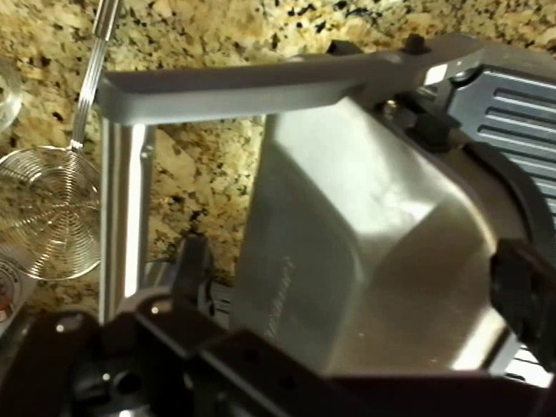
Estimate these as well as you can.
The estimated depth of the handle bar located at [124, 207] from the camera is 201 mm.
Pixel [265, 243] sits 354 mm from the camera.
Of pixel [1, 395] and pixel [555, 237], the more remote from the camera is pixel [555, 237].
